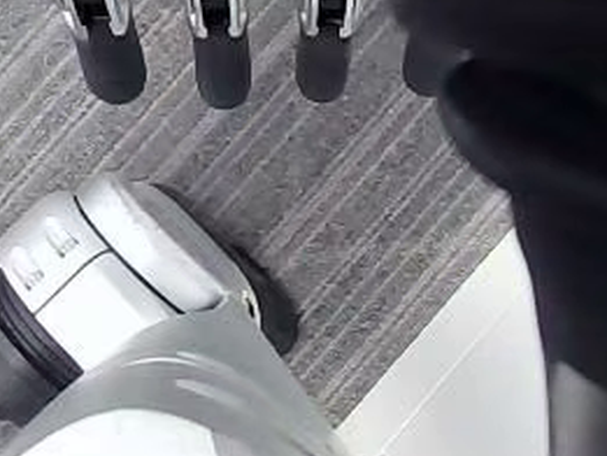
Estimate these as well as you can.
* **closer to camera (pixel (591, 350) vs pixel (273, 184)):** pixel (591, 350)
* **deeper object, pixel (322, 31) vs pixel (375, 63):** pixel (375, 63)
* **camera depth of pixel (415, 108) (m):** 0.550
* **pixel (222, 445) observed depth (m):** 0.111
* **estimated depth of pixel (373, 243) (m):** 0.569
